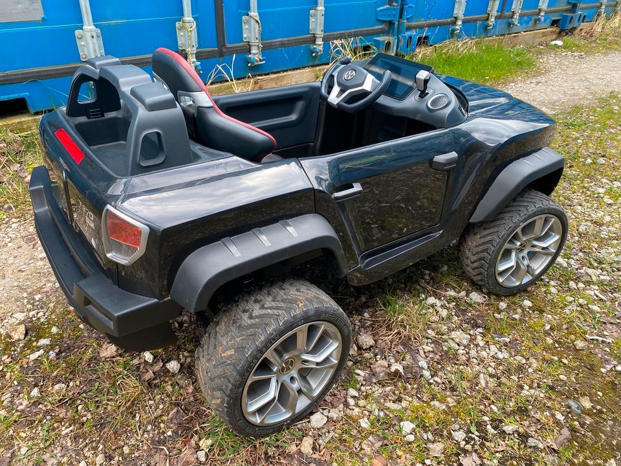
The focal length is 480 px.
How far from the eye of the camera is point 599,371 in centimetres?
262

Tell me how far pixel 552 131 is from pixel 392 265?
4.51 ft

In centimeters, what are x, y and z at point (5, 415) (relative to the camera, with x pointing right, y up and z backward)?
(-146, -87, -227)

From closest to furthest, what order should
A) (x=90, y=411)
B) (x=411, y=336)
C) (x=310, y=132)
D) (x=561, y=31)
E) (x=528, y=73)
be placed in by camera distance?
(x=90, y=411)
(x=411, y=336)
(x=310, y=132)
(x=528, y=73)
(x=561, y=31)

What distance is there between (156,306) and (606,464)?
2.09 meters

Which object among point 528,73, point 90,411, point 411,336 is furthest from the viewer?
point 528,73

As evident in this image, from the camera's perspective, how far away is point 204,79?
211 inches

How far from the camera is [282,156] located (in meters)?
3.33

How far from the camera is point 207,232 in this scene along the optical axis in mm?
1789

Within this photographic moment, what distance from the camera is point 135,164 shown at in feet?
5.97

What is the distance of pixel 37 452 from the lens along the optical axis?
2123mm

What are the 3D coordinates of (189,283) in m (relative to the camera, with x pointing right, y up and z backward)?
(-0.45, -0.18, -1.75)

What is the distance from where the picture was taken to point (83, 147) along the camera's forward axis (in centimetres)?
203

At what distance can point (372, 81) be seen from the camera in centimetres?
268

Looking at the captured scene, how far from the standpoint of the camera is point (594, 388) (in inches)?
99.1

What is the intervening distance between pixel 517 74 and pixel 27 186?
697 cm

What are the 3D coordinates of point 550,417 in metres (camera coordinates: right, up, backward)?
(1.18, -0.91, -2.34)

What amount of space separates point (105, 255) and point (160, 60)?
103 cm

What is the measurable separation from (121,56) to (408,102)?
3292mm

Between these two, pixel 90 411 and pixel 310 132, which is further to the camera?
pixel 310 132

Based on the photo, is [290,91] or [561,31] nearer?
[290,91]

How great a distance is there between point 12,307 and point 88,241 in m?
1.27
